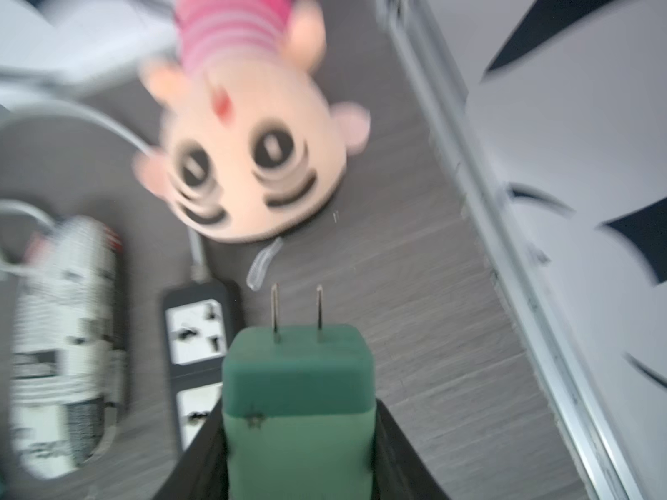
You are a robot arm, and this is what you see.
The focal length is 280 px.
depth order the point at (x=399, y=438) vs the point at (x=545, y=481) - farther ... The point at (x=545, y=481).
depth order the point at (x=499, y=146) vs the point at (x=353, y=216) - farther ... The point at (x=499, y=146).
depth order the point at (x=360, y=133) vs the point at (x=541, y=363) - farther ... The point at (x=541, y=363).
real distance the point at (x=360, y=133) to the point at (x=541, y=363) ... 196 mm.
